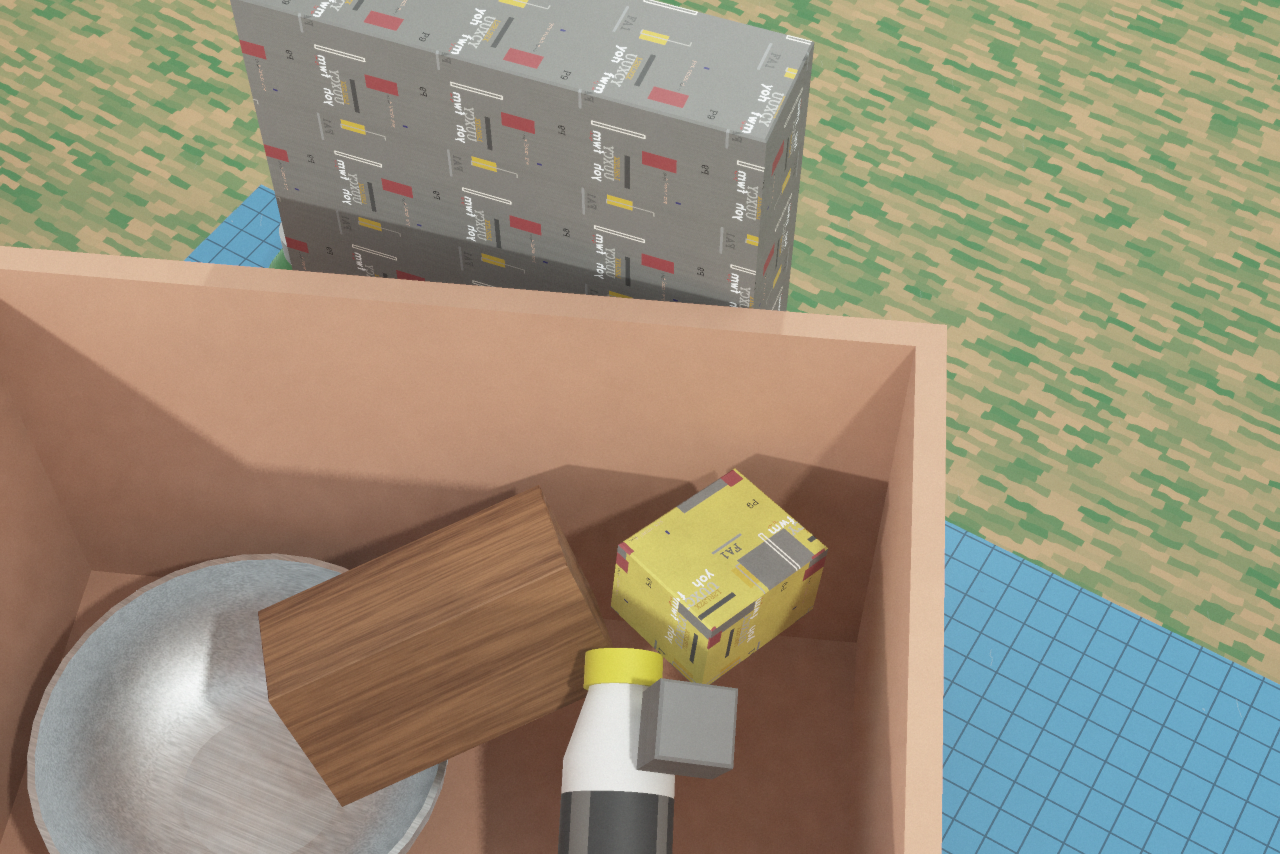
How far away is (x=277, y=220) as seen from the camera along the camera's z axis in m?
0.986

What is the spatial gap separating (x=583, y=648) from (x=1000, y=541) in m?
0.946

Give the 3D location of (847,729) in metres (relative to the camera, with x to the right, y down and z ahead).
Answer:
(0.092, 0.134, 0.804)

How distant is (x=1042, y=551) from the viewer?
158.2 centimetres

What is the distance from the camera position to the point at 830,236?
1797 millimetres

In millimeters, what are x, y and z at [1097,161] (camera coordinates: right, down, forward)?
(468, -271, 1858)

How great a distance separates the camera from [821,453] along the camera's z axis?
71.3 centimetres

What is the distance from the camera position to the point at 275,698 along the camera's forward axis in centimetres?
68.0

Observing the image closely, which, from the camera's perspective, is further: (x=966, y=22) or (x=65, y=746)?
(x=966, y=22)

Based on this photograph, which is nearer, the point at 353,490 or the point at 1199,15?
the point at 353,490

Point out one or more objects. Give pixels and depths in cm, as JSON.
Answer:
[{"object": "box", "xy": [717, 577], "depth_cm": 67.1}]

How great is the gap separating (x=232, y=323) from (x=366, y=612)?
121 mm

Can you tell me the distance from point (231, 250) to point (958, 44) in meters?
1.181

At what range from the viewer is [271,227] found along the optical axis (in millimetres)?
983

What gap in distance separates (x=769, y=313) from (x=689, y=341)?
3.1cm

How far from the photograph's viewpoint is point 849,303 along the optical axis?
68.77 inches

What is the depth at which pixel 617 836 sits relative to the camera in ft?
2.153

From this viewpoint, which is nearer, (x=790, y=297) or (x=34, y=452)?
(x=34, y=452)
